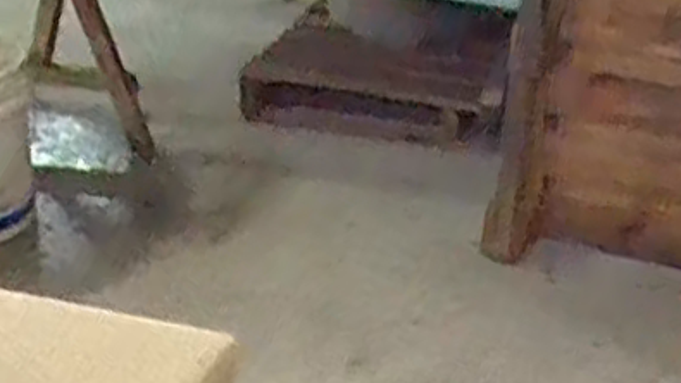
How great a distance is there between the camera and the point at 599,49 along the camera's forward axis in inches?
69.60

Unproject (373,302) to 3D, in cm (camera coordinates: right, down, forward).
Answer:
(5.8, 19.3, 174.0)

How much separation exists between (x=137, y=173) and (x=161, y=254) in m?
0.295

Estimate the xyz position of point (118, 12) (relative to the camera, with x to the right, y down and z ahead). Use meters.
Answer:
(-0.596, -0.481, 2.765)

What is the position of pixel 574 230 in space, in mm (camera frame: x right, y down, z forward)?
(455, 75, 1909)

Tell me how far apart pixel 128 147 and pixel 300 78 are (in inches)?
17.03

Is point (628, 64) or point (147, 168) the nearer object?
point (628, 64)

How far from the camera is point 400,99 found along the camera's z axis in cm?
242.5

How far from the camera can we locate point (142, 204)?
2.040 metres

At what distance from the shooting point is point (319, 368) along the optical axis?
1566 mm

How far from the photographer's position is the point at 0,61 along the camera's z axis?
1.841 meters

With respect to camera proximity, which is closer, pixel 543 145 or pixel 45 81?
pixel 543 145

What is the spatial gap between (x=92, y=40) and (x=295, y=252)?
680 millimetres

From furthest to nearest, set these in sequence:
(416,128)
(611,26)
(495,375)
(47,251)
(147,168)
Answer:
(416,128) → (147,168) → (47,251) → (611,26) → (495,375)

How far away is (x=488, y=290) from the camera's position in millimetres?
1759

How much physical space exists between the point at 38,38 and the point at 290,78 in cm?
55.7

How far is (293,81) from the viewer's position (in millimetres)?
2361

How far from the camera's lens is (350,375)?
1.565 meters

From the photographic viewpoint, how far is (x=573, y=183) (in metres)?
1.815

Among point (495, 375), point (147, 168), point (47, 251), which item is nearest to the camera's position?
point (495, 375)

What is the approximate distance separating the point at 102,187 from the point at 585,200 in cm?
95.7

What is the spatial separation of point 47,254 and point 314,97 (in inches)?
29.73
